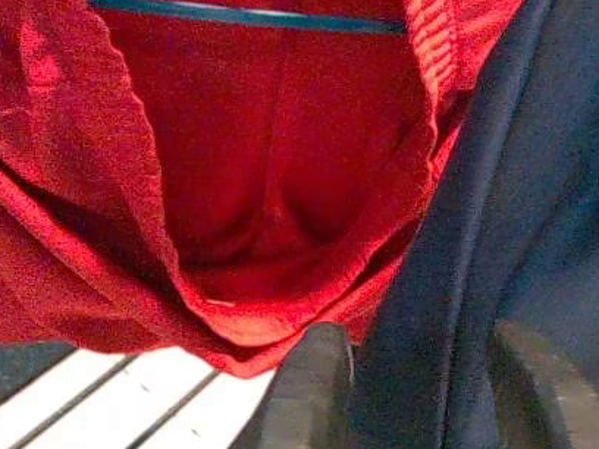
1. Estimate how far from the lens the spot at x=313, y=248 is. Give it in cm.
The spot at x=313, y=248 sits about 44.8 cm away.
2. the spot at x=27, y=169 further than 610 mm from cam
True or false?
false
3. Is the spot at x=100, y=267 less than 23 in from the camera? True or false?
true
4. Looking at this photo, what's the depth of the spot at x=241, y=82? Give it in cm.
Looks like 34.2 cm.
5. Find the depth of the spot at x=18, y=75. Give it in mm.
The depth is 299 mm.
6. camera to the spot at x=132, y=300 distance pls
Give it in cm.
Approximately 37.6 cm.
